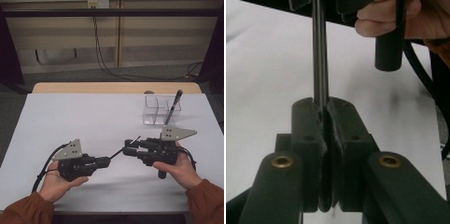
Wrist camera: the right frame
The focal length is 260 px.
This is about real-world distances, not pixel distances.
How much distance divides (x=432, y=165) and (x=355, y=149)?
0.210 meters

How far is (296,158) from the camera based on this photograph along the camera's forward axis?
72mm

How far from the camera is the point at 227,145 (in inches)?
8.66

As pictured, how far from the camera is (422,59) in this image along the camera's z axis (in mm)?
479

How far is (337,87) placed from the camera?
340 mm

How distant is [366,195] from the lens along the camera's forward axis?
0.255 ft

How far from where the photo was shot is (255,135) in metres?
0.237

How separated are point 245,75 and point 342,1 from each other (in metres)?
0.227

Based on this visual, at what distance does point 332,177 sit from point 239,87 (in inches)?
9.29

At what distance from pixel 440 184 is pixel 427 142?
2.15 inches

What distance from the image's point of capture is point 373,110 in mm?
318

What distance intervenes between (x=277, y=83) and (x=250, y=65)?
5.1cm

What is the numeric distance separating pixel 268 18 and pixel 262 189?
0.474 meters

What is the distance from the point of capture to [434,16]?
10.19 inches

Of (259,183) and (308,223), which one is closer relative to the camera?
(259,183)

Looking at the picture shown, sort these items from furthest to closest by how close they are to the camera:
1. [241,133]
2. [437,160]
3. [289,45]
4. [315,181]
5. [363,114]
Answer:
[289,45], [363,114], [437,160], [241,133], [315,181]

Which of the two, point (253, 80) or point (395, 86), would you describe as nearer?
point (253, 80)

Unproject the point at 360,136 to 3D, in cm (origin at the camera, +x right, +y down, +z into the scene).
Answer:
(0.6, 0.7, 8.1)

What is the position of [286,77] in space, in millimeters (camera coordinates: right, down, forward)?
(-66, -44, 329)

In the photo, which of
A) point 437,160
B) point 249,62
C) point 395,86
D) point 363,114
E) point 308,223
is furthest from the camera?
point 395,86

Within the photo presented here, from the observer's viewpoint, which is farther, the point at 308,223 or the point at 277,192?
the point at 308,223

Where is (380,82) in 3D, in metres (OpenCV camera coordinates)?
(0.057, -0.041, 0.375)

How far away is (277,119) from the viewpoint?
0.262 metres
